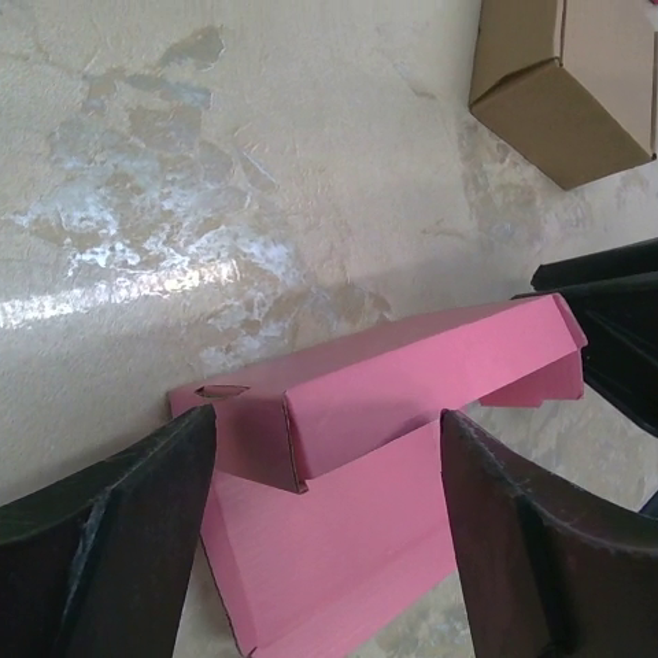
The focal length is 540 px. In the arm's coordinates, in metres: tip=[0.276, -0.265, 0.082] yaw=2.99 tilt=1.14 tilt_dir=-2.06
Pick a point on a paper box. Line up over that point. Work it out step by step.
Paper box: pixel (314, 568)
Going straight down, the gripper lands at: (326, 421)
Gap right in the picture ≈ 0.041 m, after correcting for the viewing angle (in raw pixels, the point is left of the landing spot)
Gap up in the picture ≈ -0.057 m
Picture right, in the arm's axes = (cos(yaw), sin(yaw)) = (cos(2.99), sin(2.99)) = (-0.989, 0.151)
Picture up, in the arm's axes = (-sin(yaw), cos(yaw)) = (-0.151, -0.989)
Move = gap right · picture right + gap up · picture up = 0.041 · (-0.989, 0.151) + (-0.057) · (-0.151, -0.989) = (-0.032, 0.063) m
New position = tip + move = (0.276, -0.265) + (-0.032, 0.063) = (0.244, -0.202) m
Distance to move = √((-0.032)² + 0.063²) = 0.071 m
Lined up already (within 0.02 m)? 0.071 ≥ 0.02, so no
